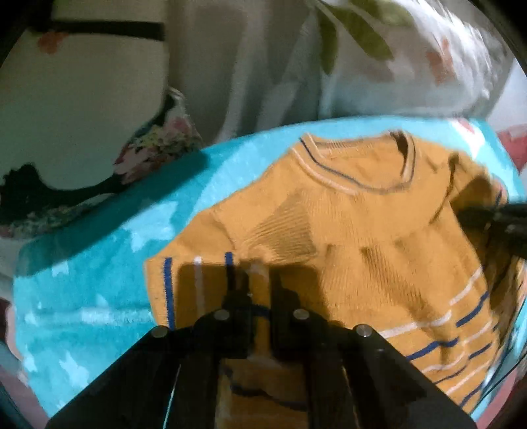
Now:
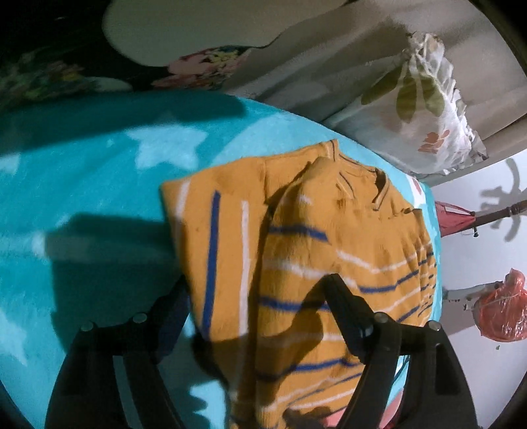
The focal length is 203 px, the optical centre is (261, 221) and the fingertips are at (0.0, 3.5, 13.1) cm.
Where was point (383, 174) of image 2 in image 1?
[405, 136]
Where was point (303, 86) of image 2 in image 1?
[275, 93]
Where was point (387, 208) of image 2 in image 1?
[425, 172]
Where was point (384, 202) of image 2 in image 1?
[417, 167]
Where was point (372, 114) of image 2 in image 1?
[351, 77]
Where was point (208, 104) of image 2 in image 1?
[174, 173]
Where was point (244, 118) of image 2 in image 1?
[206, 170]
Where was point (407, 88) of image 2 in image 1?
[353, 23]
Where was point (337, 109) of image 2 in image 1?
[317, 95]
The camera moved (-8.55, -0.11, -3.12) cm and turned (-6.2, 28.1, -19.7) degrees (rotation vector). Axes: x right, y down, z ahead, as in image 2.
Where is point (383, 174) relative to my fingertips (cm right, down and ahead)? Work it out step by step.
In image 1: (405, 136)
Lens distortion: too large to triangulate
Depth ~ 24.8 cm
Right of the camera ~ 17.6 cm
Down from the camera ~ -6.7 cm
From the fingertips = (right, down, depth) - fingertips = (17.6, -6.7, 24.8) - (0.0, 3.5, 13.1) = (17.6, -10.2, 11.7) cm
Between the fingers? no
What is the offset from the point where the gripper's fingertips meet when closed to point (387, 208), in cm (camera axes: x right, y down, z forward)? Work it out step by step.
In image 1: (425, 172)
Lens distortion: too large to triangulate
Depth ~ 24.4 cm
Right of the camera ~ 17.7 cm
Down from the camera ~ -1.8 cm
From the fingertips = (right, down, depth) - fingertips = (17.7, -1.8, 24.4) - (0.0, 3.5, 13.1) = (17.7, -5.3, 11.3) cm
Between the fingers? no
